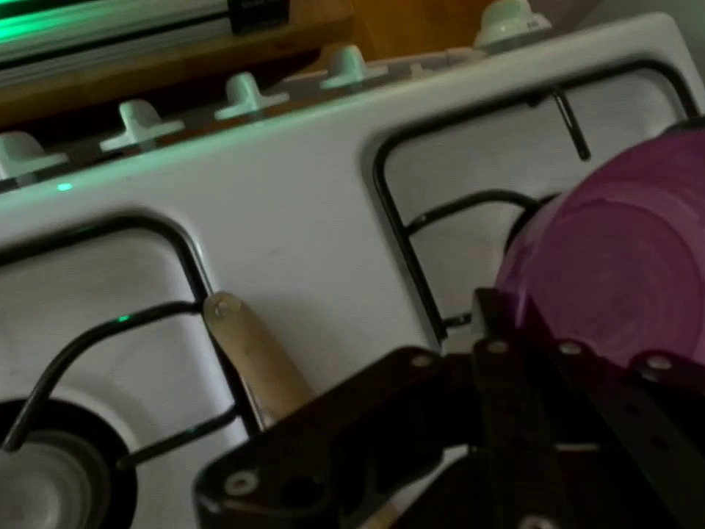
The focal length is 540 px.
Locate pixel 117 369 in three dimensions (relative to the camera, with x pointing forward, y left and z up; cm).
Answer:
(29.0, 12.1, -5.5)

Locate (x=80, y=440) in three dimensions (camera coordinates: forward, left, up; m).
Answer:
(0.287, 0.137, -0.089)

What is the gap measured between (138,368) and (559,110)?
0.290 meters

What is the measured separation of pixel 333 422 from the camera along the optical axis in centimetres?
10.0

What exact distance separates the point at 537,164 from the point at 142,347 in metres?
0.251

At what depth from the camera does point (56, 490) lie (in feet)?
0.880

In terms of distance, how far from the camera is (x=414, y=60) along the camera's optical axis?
15.56 inches

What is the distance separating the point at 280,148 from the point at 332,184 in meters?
0.034

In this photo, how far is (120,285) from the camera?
0.942ft

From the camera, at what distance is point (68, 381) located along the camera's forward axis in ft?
0.945

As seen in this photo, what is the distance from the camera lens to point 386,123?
31.1 cm

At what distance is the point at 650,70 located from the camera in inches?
13.81

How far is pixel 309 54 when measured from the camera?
39.5cm

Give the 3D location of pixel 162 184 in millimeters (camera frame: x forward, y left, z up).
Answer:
(290, 98, 41)

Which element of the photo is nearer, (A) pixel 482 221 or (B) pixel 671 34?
(A) pixel 482 221

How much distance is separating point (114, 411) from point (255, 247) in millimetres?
110

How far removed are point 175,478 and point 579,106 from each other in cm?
32.4

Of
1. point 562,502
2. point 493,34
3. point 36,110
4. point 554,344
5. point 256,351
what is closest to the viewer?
point 562,502

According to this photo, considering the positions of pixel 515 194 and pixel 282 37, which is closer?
pixel 515 194

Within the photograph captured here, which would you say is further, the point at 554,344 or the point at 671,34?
the point at 671,34

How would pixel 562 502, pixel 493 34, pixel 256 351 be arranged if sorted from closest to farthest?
pixel 562 502 < pixel 256 351 < pixel 493 34

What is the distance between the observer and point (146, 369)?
29.1cm

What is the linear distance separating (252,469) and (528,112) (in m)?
0.303
